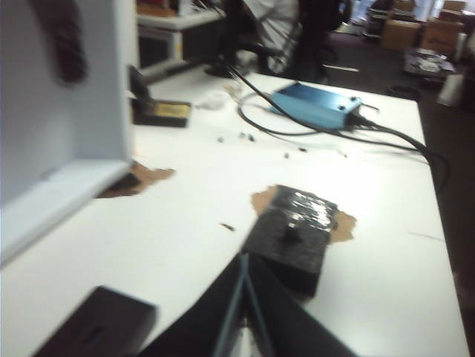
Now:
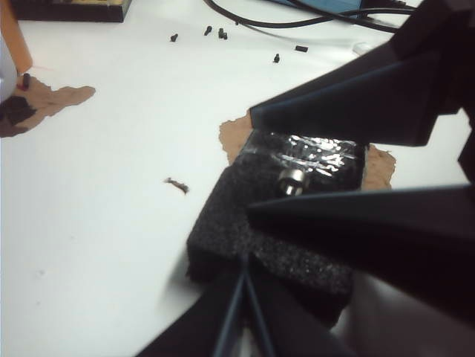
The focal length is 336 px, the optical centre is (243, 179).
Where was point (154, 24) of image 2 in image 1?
[207, 130]
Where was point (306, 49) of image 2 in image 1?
[305, 150]
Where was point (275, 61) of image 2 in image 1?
[285, 157]
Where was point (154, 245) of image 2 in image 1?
[216, 256]
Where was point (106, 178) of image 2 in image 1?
[187, 221]
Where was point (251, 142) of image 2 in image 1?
[270, 203]
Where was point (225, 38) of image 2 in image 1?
[253, 141]
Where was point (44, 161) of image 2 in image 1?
[152, 210]
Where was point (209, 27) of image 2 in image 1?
[242, 133]
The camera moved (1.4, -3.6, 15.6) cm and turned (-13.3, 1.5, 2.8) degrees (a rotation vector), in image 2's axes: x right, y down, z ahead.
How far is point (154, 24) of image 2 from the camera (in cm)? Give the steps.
Same point in image 1: (207, 130)
Lens distortion: small
With the camera's turn undone = (207, 130) rotated by (13.3, -1.5, -2.8) degrees = (191, 48)
Shift in x = 191 − 154 = 37 px
Pixels from centre = 191 − 243 = -52 px
Depth = (focal length × move right − pixels from centre × move ahead) / shift = (336 × 1.4 − (-52) × 15.6) / 37 = (470.4 − (-811.2)) / 37 = 1281.6 / 37 = 34.6 cm
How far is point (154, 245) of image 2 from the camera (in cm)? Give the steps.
Same point in image 1: (216, 256)
Lens distortion: small
With the camera's turn undone = (216, 256) rotated by (13.3, -1.5, -2.8) degrees = (210, 178)
Shift in y = 178 − 245 = -67 px
Pixels from centre = 178 − 179 = -1 px
Depth = (focal length × move down − pixels from centre × move ahead) / shift = (336 × (-3.6) − (-1) × 15.6) / (-67) = (-1209.6 − (-15.6)) / (-67) = -1194 / (-67) = 17.8 cm
